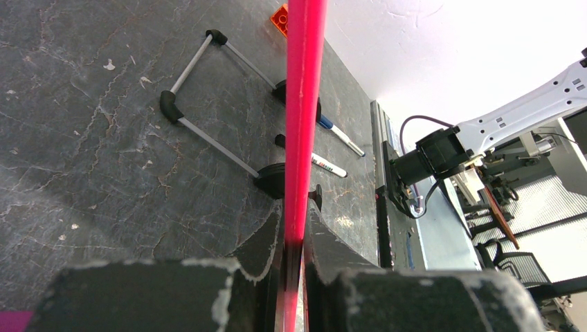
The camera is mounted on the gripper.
Which is nearer to the camera, would you say: the spot at pixel (219, 198) or the spot at pixel (47, 237)?
the spot at pixel (47, 237)
camera to the spot at pixel (66, 106) distance pls
Answer in cm.
16.9 cm
Give me the direct distance from the spot at pixel (46, 127) to the spot at pixel (47, 237). Answer in cm.
6.0 cm
Which is further into the scene, the spot at pixel (325, 93) or the spot at pixel (37, 168)?
the spot at pixel (325, 93)
Let me know the depth of the spot at pixel (46, 127). Answer in cm.
15.6 cm
Is the spot at pixel (143, 56) out past 19 cm from the camera? Reply YES or NO.
YES
how far apart the spot at pixel (37, 168) and the spot at pixel (66, 106)
Answer in cm.
4.3 cm
